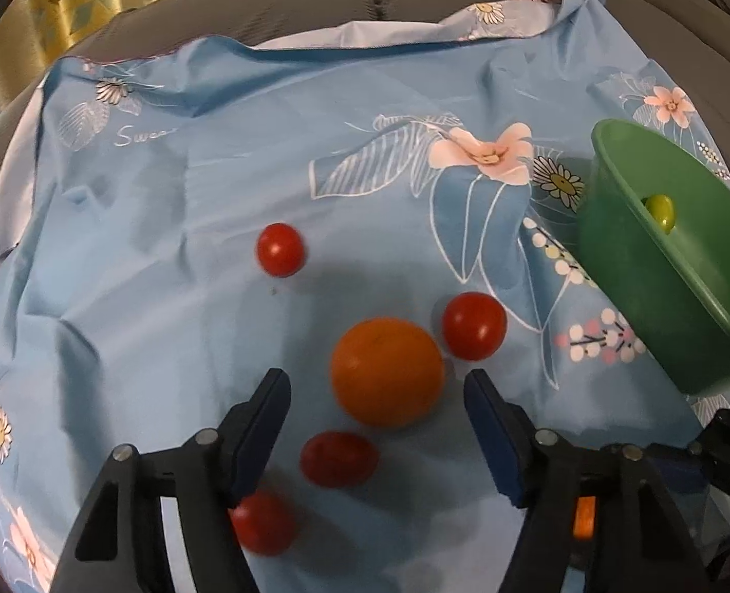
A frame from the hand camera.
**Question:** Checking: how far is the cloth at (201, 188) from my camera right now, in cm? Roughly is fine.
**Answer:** 20

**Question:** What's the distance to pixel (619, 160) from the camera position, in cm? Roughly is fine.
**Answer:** 16

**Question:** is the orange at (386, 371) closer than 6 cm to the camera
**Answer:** No.

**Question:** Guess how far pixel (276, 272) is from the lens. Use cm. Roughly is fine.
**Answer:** 17

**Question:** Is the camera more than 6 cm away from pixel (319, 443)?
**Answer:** Yes.

